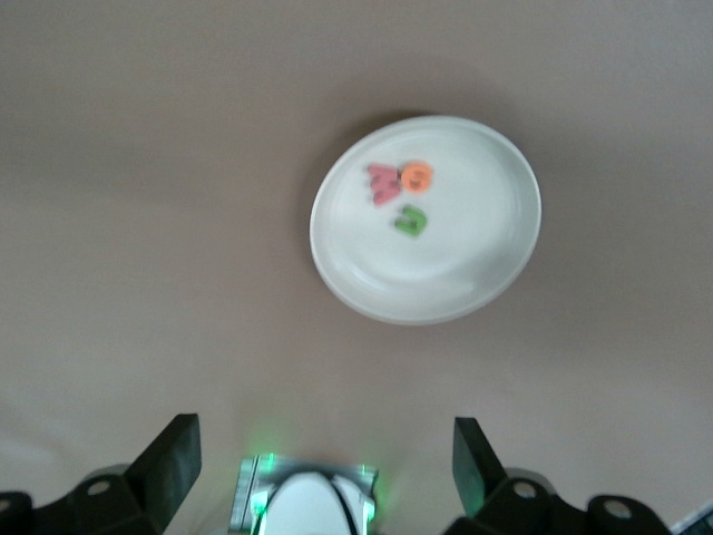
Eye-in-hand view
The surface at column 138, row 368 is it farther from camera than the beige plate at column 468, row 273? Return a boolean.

True

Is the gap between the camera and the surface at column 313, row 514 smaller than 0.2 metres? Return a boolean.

False

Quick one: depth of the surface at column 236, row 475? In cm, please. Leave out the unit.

61.1

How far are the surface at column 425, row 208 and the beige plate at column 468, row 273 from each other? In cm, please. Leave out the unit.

8.3

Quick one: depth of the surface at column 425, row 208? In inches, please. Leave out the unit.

15.0

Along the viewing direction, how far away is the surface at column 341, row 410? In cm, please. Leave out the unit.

53.6

